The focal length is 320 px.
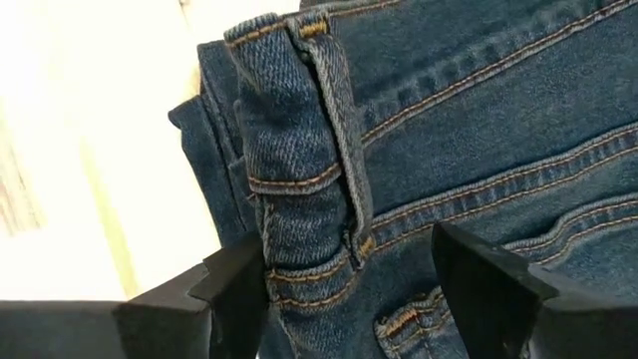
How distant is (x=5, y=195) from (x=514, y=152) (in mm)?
189

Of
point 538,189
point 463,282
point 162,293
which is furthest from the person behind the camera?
point 538,189

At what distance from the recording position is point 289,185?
8.2 centimetres

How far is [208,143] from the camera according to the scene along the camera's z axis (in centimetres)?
12.0

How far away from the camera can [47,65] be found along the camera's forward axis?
0.123 meters

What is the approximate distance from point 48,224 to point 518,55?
18.5 centimetres

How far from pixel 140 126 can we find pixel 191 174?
0.028 meters

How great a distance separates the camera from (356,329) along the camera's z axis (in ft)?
0.337

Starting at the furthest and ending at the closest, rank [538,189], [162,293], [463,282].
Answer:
1. [538,189]
2. [463,282]
3. [162,293]

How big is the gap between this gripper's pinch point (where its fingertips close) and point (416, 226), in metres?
0.024

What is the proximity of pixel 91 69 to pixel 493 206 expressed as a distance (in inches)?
6.42

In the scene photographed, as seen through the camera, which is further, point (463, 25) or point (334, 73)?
point (463, 25)

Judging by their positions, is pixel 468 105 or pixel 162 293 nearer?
pixel 162 293

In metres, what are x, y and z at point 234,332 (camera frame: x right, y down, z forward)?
(-0.019, 0.033, 0.070)

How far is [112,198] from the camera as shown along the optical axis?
126mm

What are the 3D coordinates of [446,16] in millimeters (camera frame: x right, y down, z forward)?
(43, -58, 112)

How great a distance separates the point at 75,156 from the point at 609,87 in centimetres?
20.4

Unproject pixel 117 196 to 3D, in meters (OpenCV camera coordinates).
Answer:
(-0.081, 0.006, 0.126)

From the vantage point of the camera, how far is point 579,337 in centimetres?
5.1

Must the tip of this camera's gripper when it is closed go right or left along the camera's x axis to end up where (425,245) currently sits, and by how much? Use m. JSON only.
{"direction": "right", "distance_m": 0.027}

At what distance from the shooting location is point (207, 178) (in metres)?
0.122

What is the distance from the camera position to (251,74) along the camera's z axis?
0.077 metres

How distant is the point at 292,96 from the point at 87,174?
0.324ft

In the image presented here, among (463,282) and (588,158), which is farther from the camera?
(588,158)

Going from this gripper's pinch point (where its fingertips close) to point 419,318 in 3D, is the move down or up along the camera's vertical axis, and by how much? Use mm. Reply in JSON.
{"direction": "down", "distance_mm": 31}

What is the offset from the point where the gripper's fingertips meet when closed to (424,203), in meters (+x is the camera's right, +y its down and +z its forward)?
(0.026, -0.010, 0.006)

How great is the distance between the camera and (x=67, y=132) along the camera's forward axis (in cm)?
12.4
